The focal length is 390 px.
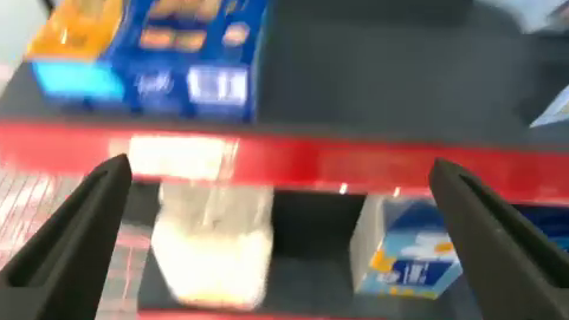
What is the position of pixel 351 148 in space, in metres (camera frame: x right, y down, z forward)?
(0.046, -0.008, 0.279)

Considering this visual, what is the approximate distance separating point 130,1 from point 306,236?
0.498 meters

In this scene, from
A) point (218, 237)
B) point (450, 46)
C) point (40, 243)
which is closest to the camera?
point (40, 243)

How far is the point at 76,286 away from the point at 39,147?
24.4cm

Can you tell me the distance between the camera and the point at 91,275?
92 millimetres

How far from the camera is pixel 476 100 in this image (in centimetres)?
31.3

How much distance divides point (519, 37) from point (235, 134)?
0.274 m

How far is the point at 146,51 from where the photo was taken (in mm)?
248

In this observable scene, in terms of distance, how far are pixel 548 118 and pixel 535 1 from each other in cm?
13.9

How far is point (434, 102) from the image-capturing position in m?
0.309

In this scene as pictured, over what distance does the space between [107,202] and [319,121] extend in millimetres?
202

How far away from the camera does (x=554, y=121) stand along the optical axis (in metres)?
0.301

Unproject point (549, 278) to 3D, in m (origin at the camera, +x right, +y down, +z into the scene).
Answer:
(0.058, 0.026, 0.088)

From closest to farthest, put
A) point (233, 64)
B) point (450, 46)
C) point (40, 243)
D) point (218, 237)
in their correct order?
point (40, 243)
point (233, 64)
point (450, 46)
point (218, 237)

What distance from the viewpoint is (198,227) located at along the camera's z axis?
19.79 inches

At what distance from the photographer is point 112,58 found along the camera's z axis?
245 millimetres

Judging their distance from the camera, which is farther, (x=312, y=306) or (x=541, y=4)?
(x=312, y=306)

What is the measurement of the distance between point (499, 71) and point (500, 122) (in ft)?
0.196

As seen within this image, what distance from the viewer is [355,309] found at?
2.012ft

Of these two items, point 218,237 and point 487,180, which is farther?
point 218,237

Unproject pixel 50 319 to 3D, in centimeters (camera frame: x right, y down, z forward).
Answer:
(-4.6, 3.2, 7.1)

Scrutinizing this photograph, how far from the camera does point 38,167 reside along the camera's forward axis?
0.948ft
